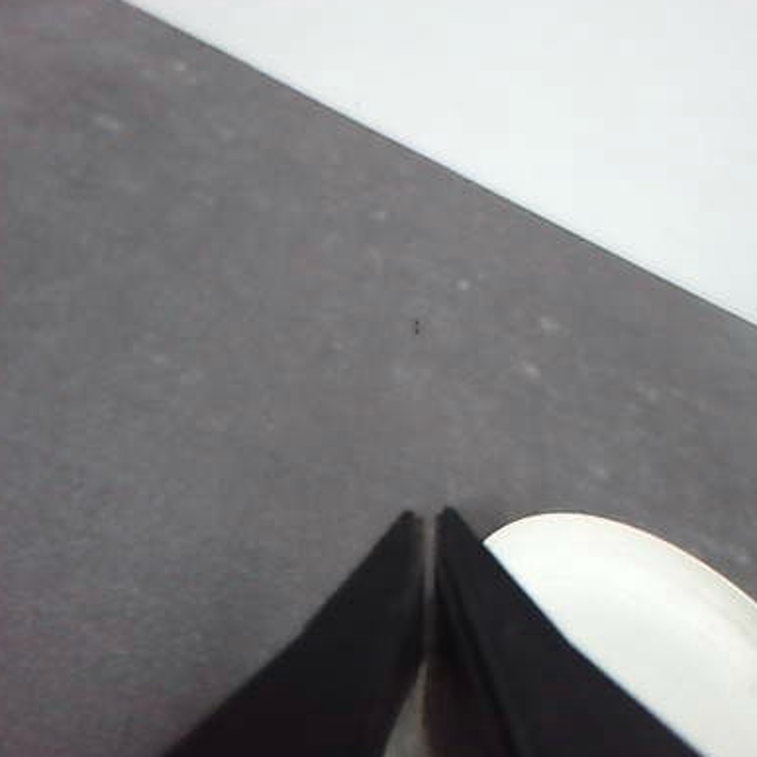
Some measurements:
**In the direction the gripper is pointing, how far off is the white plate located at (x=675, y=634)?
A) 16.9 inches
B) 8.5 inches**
B) 8.5 inches

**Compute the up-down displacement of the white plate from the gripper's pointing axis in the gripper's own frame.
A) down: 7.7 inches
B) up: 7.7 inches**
A) down: 7.7 inches

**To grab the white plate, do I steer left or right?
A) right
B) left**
A) right

